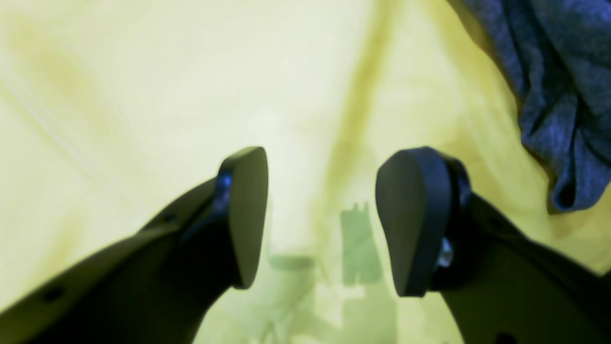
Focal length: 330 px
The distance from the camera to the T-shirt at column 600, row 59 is 14.2 cm.
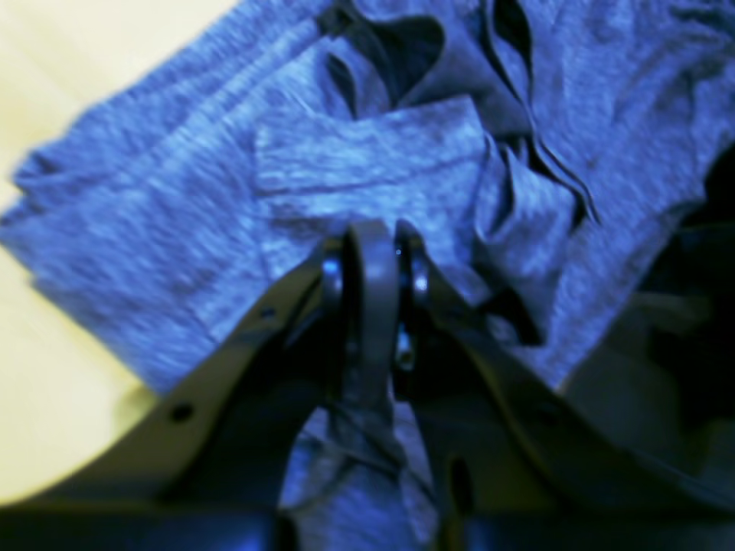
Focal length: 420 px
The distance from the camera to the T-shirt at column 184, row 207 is 11.6 cm.
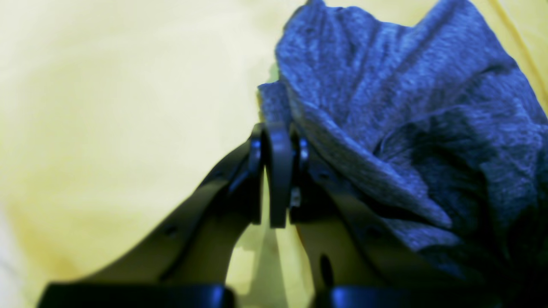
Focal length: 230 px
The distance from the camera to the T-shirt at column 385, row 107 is 14.0 cm.
